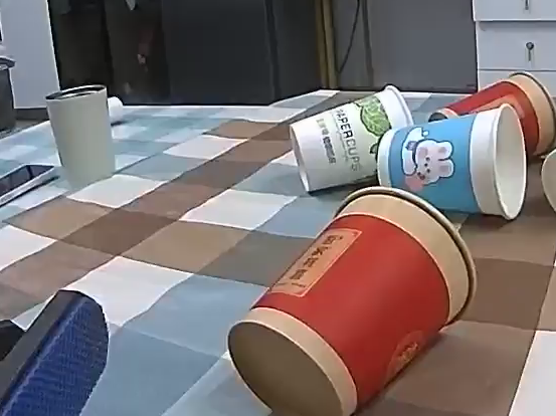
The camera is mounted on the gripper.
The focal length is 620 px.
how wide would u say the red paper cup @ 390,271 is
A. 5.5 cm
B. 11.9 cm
A

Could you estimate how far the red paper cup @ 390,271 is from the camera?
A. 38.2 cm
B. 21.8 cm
B

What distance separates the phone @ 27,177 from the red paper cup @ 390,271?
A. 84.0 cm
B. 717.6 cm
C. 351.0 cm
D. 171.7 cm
A

